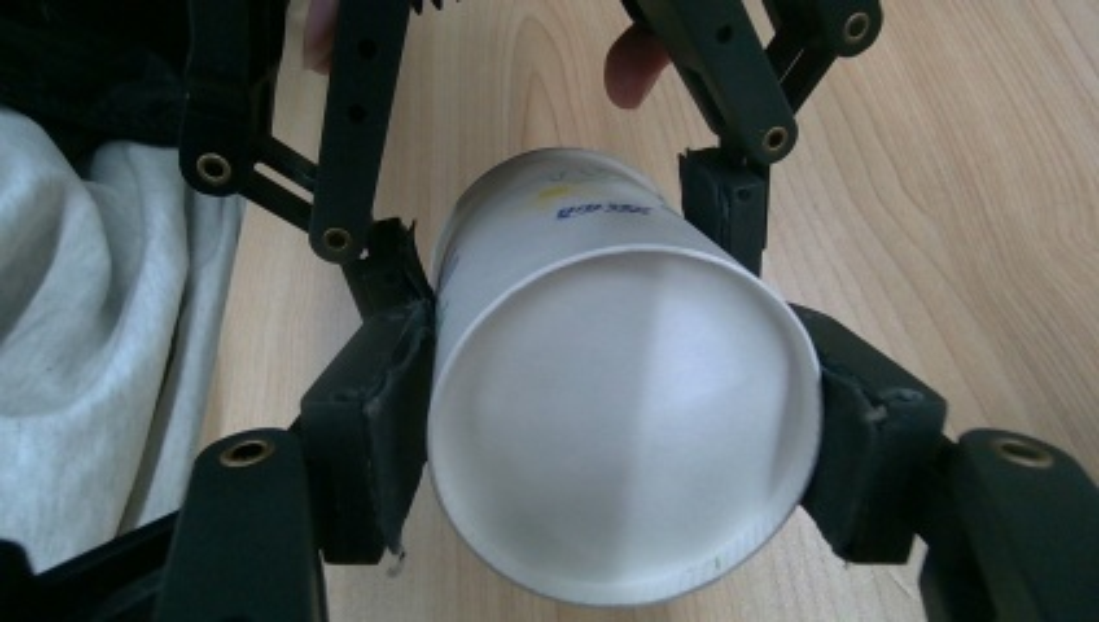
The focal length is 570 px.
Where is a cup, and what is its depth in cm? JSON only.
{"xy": [623, 421], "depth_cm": 7.2}
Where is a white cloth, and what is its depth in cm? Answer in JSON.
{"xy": [115, 239], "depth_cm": 22.8}
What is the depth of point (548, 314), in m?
0.07
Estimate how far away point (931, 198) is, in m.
0.20
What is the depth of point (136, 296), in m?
0.21
